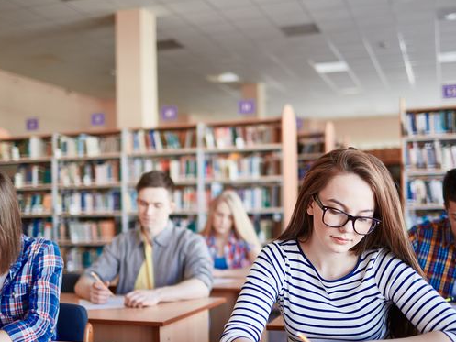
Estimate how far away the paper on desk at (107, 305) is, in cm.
287.5
